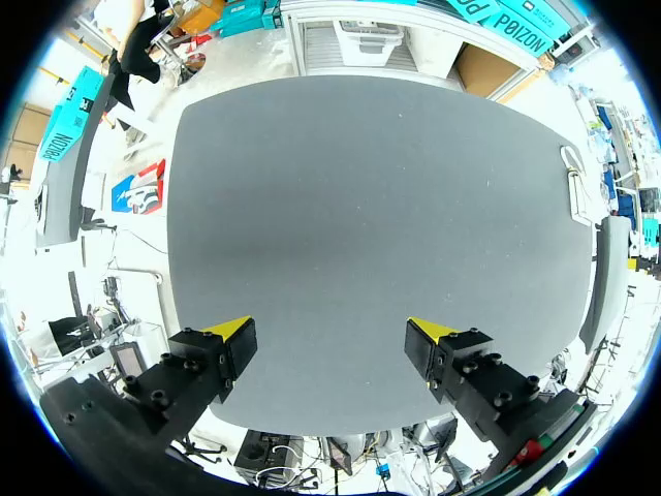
The surface at (364, 361) is at a depth of 32 cm.
The surface at (445, 156) is at a depth of 31 cm.
The surface at (348, 251) is at a depth of 31 cm.
